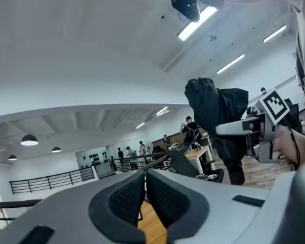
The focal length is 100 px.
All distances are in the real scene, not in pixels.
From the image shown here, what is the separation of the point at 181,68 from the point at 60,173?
850.0cm

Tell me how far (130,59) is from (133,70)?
411 mm

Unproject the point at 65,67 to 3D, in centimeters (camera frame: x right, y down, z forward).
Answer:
(-153.0, -100.5, 121.2)

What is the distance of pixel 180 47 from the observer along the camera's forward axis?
253.8 cm

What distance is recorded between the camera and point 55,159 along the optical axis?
4.148m

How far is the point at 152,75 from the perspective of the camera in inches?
104.26

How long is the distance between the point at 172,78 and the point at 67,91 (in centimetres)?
316.4

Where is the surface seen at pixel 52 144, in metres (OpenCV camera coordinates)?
(-6.020, 1.393, 4.053)

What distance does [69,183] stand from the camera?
4.139m

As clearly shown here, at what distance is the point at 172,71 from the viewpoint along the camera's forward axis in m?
3.439

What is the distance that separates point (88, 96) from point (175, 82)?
2.901 m

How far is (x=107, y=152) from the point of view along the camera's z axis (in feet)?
22.143

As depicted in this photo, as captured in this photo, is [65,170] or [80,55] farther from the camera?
[65,170]

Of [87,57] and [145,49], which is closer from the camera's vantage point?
[87,57]

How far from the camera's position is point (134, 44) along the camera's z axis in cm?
207.5

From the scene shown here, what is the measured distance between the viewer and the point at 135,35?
6.123 feet

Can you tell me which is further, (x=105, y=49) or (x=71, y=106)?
(x=105, y=49)

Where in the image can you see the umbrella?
(219,122)
